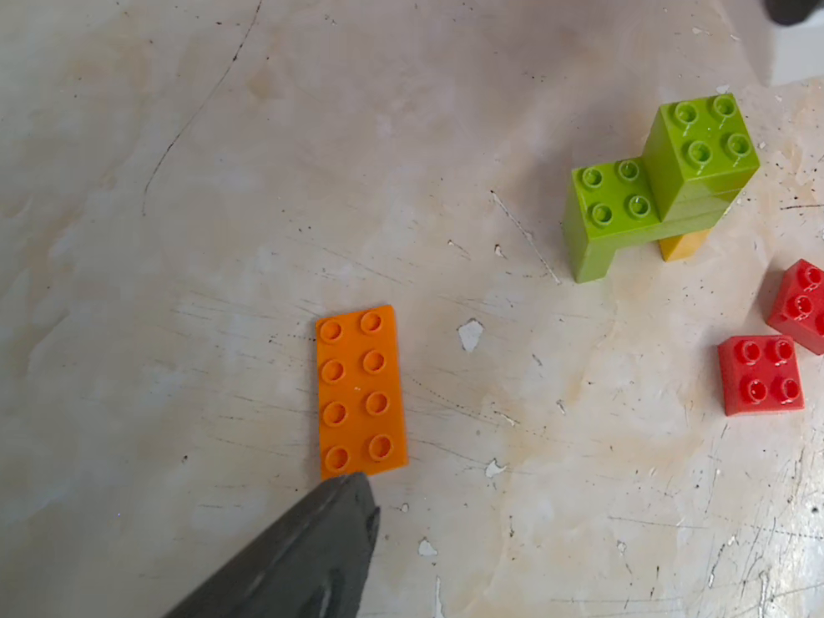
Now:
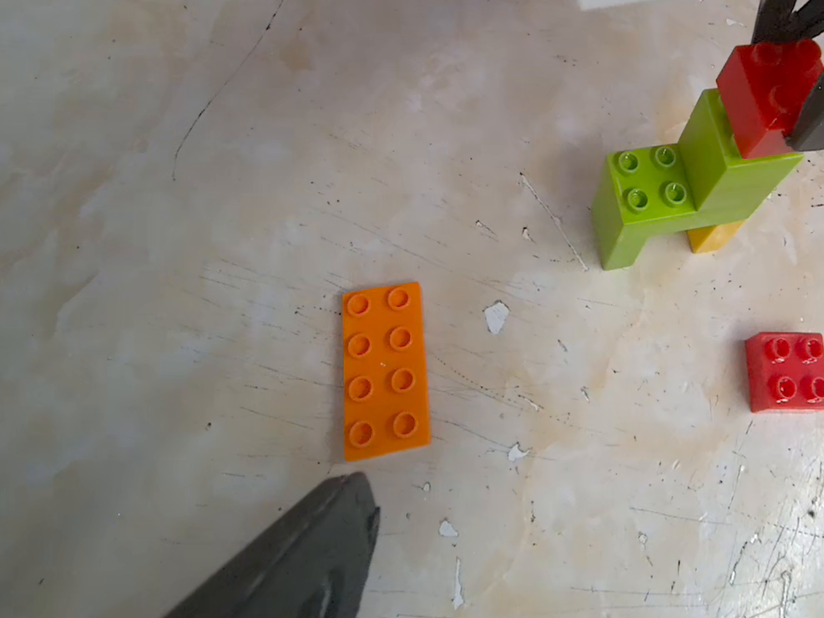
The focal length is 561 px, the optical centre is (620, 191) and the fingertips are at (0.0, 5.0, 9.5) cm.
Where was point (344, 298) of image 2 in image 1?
[317, 324]
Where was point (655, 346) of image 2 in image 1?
[629, 356]
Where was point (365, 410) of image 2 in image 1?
[340, 434]
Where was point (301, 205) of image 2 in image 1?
[273, 234]
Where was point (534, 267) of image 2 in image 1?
[507, 284]
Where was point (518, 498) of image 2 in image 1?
[497, 514]
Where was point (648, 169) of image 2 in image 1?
[612, 184]
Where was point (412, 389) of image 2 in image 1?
[387, 411]
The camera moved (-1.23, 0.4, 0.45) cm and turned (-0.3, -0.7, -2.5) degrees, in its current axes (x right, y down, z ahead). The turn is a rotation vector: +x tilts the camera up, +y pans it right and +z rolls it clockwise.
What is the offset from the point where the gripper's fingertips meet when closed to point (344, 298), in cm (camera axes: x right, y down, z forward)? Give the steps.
Match in image 1: (317, 324)
Lens distortion: small
With the camera's turn undone = (317, 324) rotated by (0.3, 0.7, 2.5) degrees = (321, 307)
Shift in x = 321 - 344 = -23 px
Pixels from centre = 321 - 620 = -299 px
Depth = (focal length * move right - pixels from centre * move ahead) / shift = (561 * (-1.23) - (-299) * 0.45) / (-23) = (-690.03 - (-134.55)) / (-23) = -555.48 / (-23) = 24.2 cm
Right of the camera: about -11.9 cm
Down from the camera: about 4.3 cm
Offset = (right, down, depth) - fingertips = (-11.9, 4.3, 24.2) - (0.0, 5.0, 9.5) = (-11.9, -0.7, 14.7) cm
Would closing now pinch that exact spot? no
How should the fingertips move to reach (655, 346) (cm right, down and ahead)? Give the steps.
Match in image 1: (629, 356)
Lens distortion: small
With the camera's turn undone = (629, 356) rotated by (0.3, 0.7, 2.5) degrees = (629, 353)
Shift in x = 629 - 655 = -26 px
Pixels from centre = 629 - 620 = 9 px
Depth = (focal length * move right - pixels from centre * move ahead) / shift = (561 * (-1.23) - 9 * 0.45) / (-26) = (-690.03 - 4.05) / (-26) = -694.08 / (-26) = 26.7 cm
Right of the camera: about 1.7 cm
Down from the camera: about 7.0 cm
Offset = (right, down, depth) - fingertips = (1.7, 7.0, 26.7) - (0.0, 5.0, 9.5) = (1.7, 2.0, 17.2) cm
Would closing now pinch that exact spot? no
